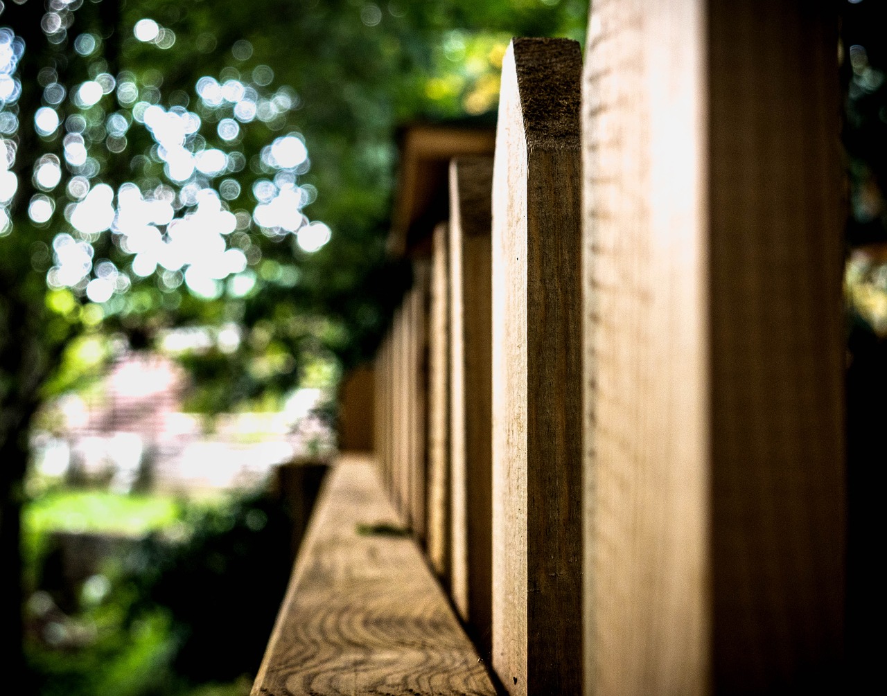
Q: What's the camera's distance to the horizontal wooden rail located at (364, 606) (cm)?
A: 89.4 cm
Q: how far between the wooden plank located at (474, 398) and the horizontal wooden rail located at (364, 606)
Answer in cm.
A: 19.4 cm
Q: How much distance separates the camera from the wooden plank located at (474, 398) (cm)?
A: 87.6 cm
